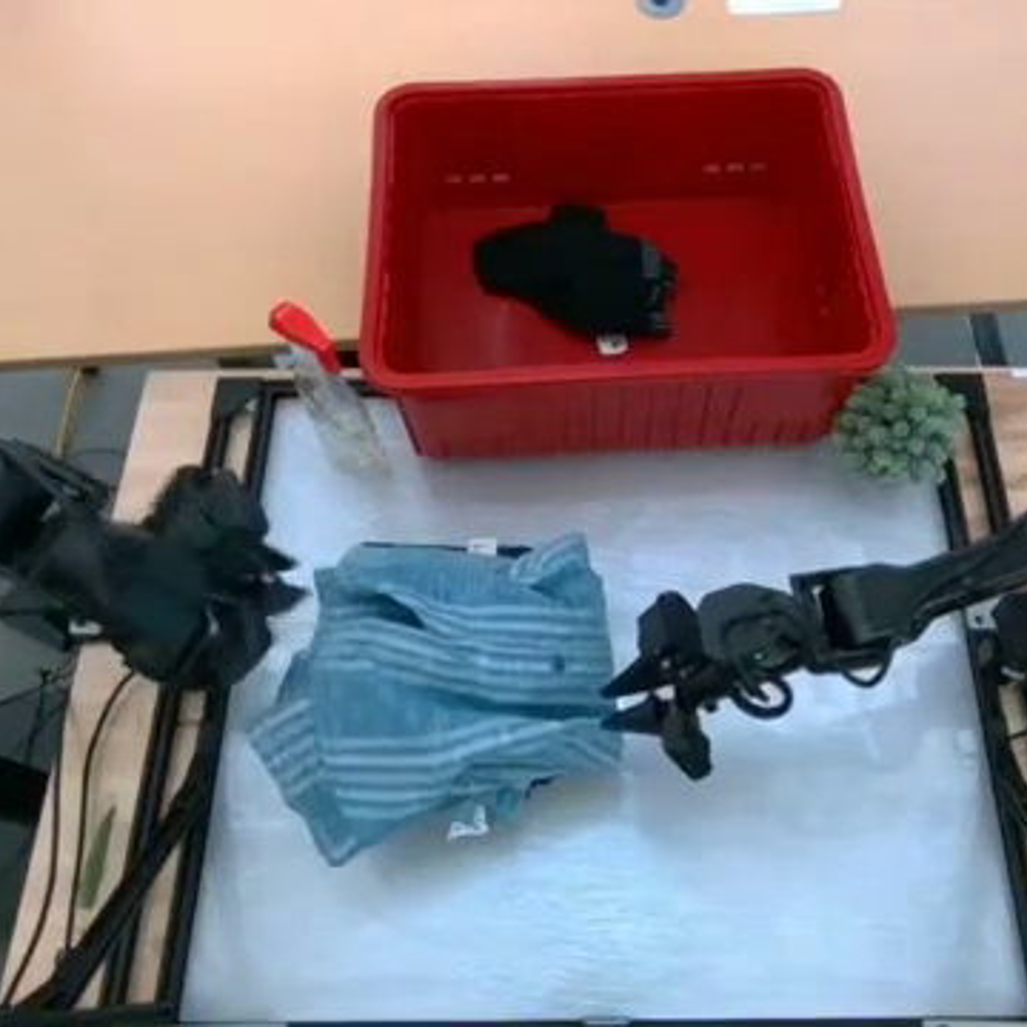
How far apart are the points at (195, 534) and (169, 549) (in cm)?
8.6
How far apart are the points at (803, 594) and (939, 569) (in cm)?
10.7
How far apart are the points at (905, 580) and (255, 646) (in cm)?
49.9
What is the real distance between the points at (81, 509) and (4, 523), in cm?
4.3
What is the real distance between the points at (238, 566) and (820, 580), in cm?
48.6
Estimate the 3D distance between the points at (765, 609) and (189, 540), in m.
0.431
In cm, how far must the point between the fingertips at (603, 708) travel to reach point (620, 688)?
2.6
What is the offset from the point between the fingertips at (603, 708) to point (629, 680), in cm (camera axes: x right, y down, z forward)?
2.4, -2.6, 0.5
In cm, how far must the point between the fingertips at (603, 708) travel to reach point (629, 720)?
4.9
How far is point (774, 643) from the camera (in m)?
0.699
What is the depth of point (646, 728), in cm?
81.5
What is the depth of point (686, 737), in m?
0.740
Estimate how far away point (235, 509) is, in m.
0.660
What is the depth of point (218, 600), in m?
0.692
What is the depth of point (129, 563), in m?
0.559
